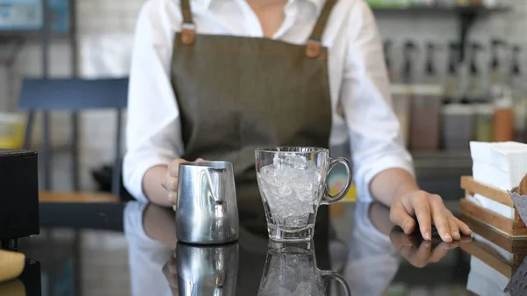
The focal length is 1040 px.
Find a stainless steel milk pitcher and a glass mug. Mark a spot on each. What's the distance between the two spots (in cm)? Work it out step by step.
Stainless steel milk pitcher: pixel (206, 203), depth ≈ 124.9 cm
Glass mug: pixel (295, 189), depth ≈ 126.6 cm
Gap in the image plane ≈ 10.8 cm
Depth gap = 126.6 - 124.9 = 1.7 cm
Distance = √(gap in the image plane² + depth gap²) = √(10.8² + 1.7²) = 10.9 cm
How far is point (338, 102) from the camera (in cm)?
184.0
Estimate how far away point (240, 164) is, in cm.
169.5
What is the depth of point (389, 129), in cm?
175.7
